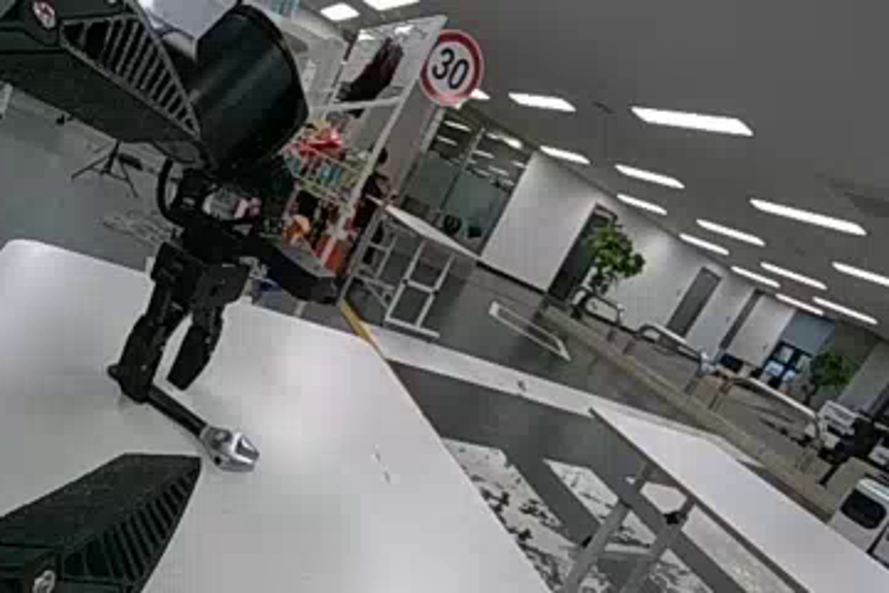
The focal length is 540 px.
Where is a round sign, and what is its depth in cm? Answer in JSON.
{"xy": [453, 70], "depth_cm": 332.5}
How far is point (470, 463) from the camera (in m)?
2.48
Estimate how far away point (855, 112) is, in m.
3.43
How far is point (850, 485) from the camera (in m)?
4.97
